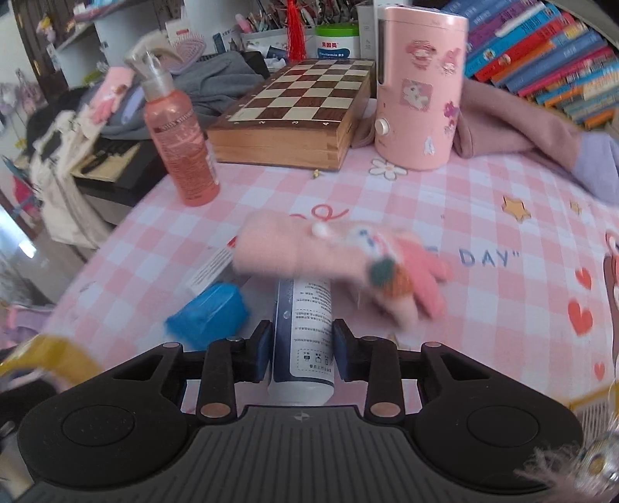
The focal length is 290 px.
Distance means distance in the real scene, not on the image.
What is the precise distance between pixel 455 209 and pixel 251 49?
54.1 centimetres

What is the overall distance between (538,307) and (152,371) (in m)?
0.245

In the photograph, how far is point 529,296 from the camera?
171 millimetres

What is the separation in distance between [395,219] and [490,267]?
89 mm

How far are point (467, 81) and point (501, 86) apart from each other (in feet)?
0.360

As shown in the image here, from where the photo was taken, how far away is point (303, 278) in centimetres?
15.7

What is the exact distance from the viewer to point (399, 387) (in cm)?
6.5

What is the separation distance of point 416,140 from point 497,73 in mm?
284

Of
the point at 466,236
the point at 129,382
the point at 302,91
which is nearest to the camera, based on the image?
the point at 129,382

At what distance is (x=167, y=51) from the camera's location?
0.171m

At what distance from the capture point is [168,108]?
191mm

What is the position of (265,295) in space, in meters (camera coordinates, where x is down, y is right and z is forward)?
(0.026, -0.024, 0.202)

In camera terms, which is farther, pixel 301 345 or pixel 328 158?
pixel 328 158

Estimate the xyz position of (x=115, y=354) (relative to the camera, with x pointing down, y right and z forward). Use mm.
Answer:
(75, -144, 183)

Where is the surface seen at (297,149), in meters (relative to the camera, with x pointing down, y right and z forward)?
(-0.105, -0.003, 0.266)

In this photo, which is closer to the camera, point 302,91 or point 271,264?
point 271,264

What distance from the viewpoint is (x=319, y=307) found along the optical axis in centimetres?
13.2

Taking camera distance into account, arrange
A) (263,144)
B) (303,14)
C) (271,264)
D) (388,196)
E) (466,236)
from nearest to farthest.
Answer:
(271,264) < (466,236) < (388,196) < (263,144) < (303,14)

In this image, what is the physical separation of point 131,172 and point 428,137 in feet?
1.146

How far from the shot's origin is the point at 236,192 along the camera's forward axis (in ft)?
0.901

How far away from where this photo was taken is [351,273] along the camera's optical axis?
0.153 meters

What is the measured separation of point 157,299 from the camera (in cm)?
21.0

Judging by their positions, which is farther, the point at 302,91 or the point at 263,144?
the point at 302,91
